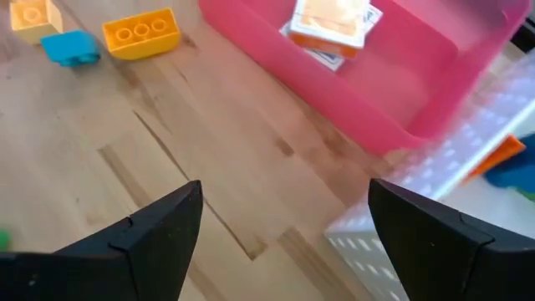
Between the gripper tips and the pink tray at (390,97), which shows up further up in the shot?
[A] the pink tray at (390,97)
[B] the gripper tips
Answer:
A
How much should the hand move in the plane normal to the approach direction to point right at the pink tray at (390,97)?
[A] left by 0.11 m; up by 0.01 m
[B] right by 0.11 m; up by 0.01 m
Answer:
B
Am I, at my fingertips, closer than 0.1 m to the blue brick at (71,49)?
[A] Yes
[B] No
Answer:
B
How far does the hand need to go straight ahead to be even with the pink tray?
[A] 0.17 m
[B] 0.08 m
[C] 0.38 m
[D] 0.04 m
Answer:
A
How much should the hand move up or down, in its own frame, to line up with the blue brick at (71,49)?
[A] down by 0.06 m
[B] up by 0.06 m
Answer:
B
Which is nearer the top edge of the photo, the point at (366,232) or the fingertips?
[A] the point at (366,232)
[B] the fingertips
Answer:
B
